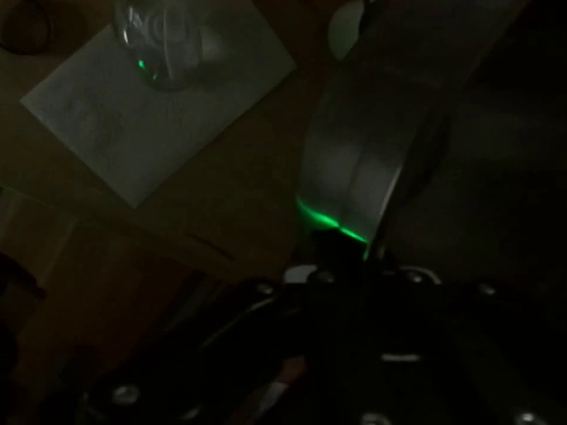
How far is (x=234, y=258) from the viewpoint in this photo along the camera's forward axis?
2.122 ft

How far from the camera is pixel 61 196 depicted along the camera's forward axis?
1.726ft

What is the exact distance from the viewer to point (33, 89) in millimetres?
478

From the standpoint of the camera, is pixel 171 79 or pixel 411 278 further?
pixel 171 79

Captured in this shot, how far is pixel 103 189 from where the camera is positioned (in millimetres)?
543

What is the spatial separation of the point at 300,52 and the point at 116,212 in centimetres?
32.2

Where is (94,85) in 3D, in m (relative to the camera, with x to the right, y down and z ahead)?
(-0.222, -0.149, 0.499)

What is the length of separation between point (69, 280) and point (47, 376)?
0.394 metres

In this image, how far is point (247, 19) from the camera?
530mm

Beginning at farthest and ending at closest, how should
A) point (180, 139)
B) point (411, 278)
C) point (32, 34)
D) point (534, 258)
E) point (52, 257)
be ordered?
point (52, 257)
point (180, 139)
point (32, 34)
point (534, 258)
point (411, 278)

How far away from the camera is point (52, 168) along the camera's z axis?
20.20 inches

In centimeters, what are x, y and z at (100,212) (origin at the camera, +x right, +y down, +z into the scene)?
(-23.7, 0.0, 55.0)

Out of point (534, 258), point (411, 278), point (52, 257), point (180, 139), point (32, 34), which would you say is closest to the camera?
point (411, 278)

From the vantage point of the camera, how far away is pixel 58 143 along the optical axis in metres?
0.507

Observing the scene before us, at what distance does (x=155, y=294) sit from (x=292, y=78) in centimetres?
123.6

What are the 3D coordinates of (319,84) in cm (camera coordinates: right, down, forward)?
(4.9, -17.7, 60.1)

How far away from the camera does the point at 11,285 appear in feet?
1.981

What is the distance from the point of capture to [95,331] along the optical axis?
1567 millimetres

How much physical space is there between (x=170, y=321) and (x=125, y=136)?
127.4 cm

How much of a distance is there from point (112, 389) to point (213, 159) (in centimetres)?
51.8

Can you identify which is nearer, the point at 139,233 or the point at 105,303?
the point at 139,233

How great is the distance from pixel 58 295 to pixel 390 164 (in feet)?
5.222
